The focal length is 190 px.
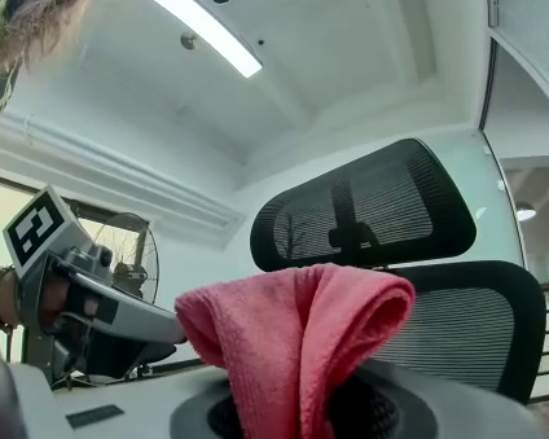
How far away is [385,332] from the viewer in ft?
0.192

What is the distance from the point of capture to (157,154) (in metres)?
2.292

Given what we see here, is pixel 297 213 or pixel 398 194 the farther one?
pixel 297 213

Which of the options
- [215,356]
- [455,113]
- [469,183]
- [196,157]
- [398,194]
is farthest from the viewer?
[196,157]

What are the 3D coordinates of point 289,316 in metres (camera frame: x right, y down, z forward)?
(0.005, 0.041, 0.076)

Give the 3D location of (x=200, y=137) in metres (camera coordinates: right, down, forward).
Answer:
(-1.076, -1.182, 2.787)

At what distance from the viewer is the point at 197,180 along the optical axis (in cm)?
264.8

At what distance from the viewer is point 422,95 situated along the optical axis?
1672mm

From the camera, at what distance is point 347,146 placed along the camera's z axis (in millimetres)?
2039

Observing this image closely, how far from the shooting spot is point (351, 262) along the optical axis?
0.293 meters

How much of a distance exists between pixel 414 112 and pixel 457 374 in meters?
2.372

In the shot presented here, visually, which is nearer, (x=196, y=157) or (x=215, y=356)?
(x=215, y=356)

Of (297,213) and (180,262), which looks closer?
(297,213)

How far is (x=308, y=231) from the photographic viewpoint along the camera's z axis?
1.140ft

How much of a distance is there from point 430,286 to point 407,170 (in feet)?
0.571

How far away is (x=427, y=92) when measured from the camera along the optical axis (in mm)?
1641

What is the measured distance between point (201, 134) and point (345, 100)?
2.018 meters

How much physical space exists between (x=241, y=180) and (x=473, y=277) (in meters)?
3.186

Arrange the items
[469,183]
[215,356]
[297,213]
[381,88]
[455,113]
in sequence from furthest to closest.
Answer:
[381,88]
[455,113]
[469,183]
[297,213]
[215,356]

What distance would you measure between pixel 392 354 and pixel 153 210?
2716 millimetres

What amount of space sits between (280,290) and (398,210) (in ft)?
0.705

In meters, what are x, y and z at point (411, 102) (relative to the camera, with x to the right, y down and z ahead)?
(1.407, -1.361, 1.733)

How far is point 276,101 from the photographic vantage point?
90.89 inches
